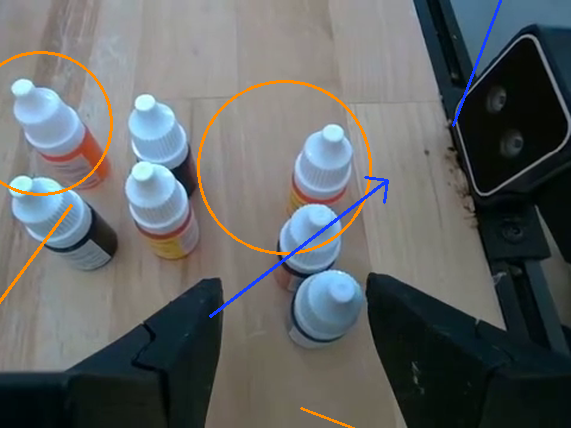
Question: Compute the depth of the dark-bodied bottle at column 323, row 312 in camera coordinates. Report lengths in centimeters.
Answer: The camera is 10.0 cm from the dark-bodied bottle at column 323, row 312.

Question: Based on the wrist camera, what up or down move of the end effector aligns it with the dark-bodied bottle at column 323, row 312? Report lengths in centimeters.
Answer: Target offset 0.2 cm down.

